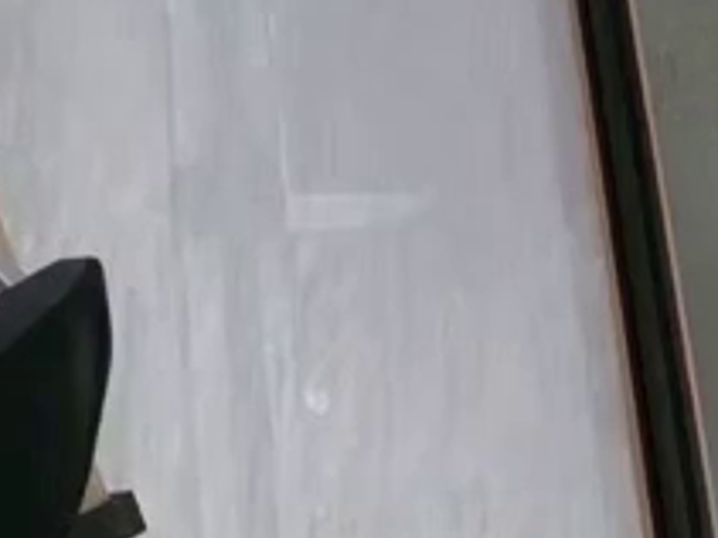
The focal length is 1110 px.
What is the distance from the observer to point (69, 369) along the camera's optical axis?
0.094m

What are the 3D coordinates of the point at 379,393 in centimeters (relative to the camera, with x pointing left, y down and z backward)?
(-0.9, 5.4, -50.9)

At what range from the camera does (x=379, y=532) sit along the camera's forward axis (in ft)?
1.629

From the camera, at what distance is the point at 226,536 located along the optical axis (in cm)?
47.5

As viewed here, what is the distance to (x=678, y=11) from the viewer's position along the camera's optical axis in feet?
5.559

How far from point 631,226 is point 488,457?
5.53 inches

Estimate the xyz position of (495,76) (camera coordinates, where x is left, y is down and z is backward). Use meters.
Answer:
(-0.070, -0.100, -0.562)

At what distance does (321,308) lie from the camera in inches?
20.01

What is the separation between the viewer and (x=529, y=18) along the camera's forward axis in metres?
0.577

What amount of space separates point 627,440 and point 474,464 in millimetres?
82

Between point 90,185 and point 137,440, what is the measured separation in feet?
0.366

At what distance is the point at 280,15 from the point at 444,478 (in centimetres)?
23.1

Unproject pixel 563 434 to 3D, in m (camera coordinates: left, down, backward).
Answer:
(-0.096, 0.076, -0.535)

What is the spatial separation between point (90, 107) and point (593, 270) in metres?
0.258

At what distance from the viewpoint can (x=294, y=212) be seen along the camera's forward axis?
0.513 metres

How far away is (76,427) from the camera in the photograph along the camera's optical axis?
0.318 ft

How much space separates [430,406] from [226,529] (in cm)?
10.7

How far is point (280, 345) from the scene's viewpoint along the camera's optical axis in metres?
0.499
